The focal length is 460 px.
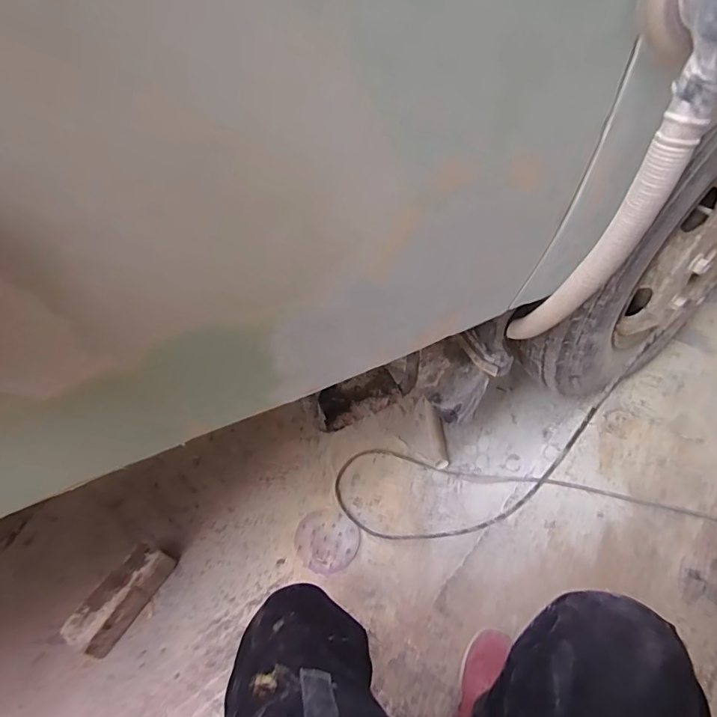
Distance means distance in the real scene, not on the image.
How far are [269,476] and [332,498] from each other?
7.04 inches

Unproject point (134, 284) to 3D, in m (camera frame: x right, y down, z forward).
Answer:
(-0.173, -0.058, 0.360)

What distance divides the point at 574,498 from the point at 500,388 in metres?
0.32

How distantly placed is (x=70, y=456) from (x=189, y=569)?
2.253 feet

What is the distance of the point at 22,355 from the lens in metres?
0.34

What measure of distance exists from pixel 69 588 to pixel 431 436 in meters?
0.92

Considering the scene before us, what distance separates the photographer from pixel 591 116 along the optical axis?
0.41 metres

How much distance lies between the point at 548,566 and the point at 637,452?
0.34m

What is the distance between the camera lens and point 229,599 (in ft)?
3.21

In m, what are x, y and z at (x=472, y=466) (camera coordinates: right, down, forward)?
(0.259, 0.246, 1.056)

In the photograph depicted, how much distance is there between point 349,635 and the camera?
69.5 cm

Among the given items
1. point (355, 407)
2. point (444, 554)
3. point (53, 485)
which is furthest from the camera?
point (444, 554)

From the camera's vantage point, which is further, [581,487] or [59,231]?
[581,487]

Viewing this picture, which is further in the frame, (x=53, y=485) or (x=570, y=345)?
(x=570, y=345)

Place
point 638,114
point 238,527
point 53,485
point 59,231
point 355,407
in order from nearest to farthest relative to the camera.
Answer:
point 59,231, point 638,114, point 53,485, point 355,407, point 238,527

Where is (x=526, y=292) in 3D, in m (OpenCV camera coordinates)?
(0.219, -0.086, 0.605)

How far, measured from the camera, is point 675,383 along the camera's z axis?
1121 mm

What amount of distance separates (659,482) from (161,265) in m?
1.07

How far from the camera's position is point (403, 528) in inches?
39.18

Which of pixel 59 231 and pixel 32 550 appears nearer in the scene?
pixel 59 231

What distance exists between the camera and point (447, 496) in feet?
3.36

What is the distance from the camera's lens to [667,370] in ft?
3.73

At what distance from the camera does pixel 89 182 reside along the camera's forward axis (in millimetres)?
307
